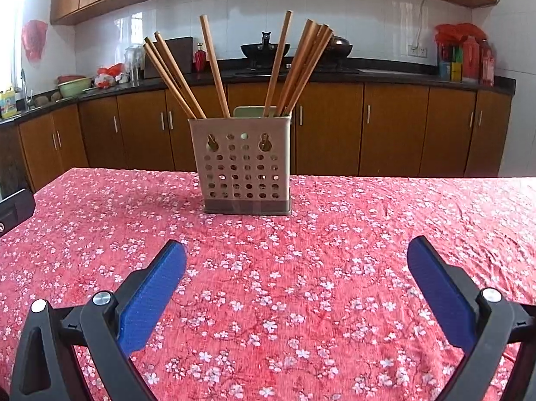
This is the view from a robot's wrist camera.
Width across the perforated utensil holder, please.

13.1 cm

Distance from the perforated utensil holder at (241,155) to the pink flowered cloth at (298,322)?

21.9 cm

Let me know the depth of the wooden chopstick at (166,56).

26.1 cm

